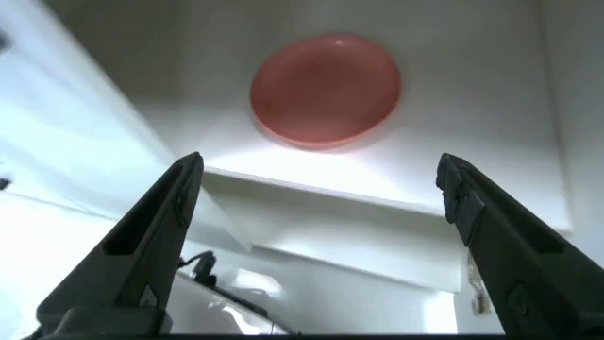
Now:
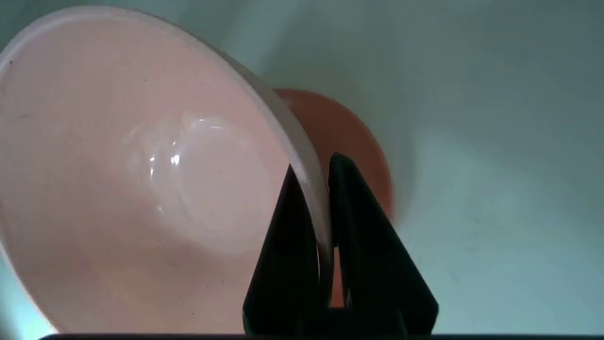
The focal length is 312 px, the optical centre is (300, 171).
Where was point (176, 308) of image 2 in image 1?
[293, 118]
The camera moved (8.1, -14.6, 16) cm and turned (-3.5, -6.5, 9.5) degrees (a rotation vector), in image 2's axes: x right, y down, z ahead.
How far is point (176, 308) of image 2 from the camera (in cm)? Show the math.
In image 1: (293, 118)
Lens distortion: small
With the camera's turn undone = (293, 118) rotated by (3.5, 6.5, -9.5) degrees = (318, 97)
Shift in y = 97 - 308 = -211 px
Pixels from centre = 97 - 171 = -74 px
Depth = (focal length * move down - pixels from centre * move ahead) / shift = (312 * (-14.6) - (-74) * 16) / (-211) = (-4555.2 - (-1184)) / (-211) = -3371.2 / (-211) = 16.0 cm
